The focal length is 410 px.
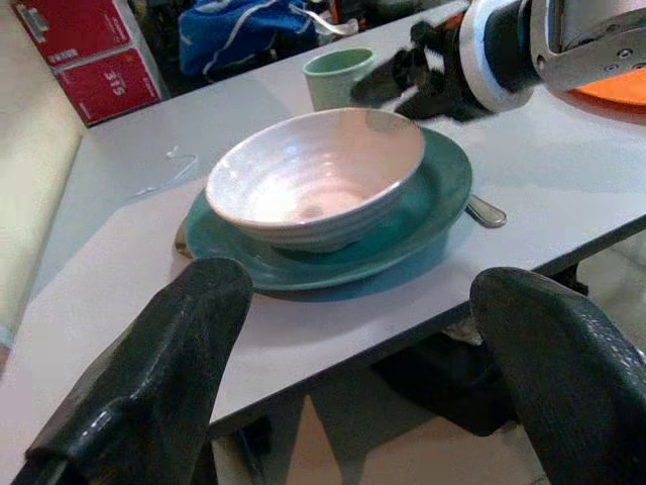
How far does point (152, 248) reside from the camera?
379 millimetres

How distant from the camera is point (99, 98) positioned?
2.447ft

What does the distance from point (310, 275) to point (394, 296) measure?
0.056m

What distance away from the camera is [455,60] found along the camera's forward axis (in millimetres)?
239

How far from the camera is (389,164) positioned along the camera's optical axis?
0.311 meters

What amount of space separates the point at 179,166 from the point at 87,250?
155mm

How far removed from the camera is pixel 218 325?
8.1 centimetres

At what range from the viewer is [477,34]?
8.89 inches

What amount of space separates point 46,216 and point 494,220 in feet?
1.588

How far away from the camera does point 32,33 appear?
669 mm

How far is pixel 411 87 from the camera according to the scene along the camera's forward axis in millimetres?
277

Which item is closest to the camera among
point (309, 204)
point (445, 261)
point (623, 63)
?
point (623, 63)

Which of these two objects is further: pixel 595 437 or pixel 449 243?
pixel 449 243

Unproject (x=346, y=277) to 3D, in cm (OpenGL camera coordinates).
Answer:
(1.1, -2.0, -24.9)

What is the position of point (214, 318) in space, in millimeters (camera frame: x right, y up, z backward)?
(-22, -14, -78)

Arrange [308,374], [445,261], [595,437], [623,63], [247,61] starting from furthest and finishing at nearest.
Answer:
[247,61] → [445,261] → [308,374] → [623,63] → [595,437]

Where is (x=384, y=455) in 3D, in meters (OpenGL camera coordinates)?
(0.112, -0.421, -0.819)

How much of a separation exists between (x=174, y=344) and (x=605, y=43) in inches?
8.79

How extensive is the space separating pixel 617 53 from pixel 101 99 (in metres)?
0.802

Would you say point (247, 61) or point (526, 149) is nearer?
point (526, 149)

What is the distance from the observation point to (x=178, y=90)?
88.6 centimetres

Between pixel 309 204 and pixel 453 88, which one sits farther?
pixel 309 204

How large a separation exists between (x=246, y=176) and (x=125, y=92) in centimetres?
58.0
